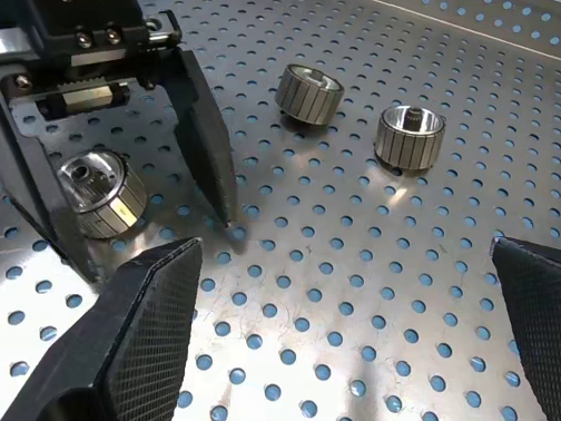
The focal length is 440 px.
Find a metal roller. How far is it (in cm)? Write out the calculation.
Pixel: (411, 131)
Endpoints: (377, 131), (441, 144)
Size in pixels = √((441 − 377)² + (144 − 131)²) = 65 px
Physical size ≈ 3.5 cm
Distance = focal length × physical size ÷ size in pixels = 440 × 3.5 ÷ 65 = 23.7 cm
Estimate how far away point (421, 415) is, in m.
0.17
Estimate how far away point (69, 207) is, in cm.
15.0
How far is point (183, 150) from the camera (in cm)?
20.1
